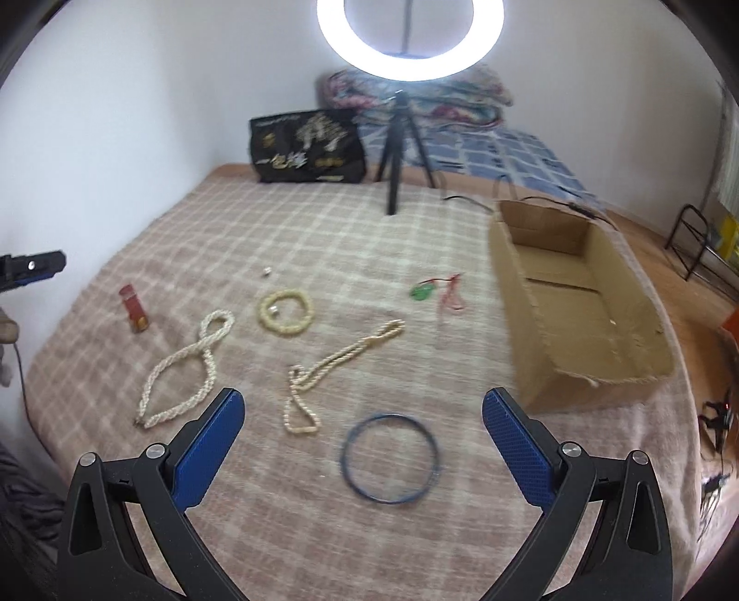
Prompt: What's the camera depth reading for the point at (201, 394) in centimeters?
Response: 21.6 cm

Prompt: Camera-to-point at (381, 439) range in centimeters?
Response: 19.2 cm

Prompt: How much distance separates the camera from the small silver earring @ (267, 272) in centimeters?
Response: 32.1 cm

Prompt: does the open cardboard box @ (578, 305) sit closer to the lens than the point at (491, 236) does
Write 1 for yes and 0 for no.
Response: 1

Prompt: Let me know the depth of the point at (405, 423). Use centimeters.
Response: 20.0 cm

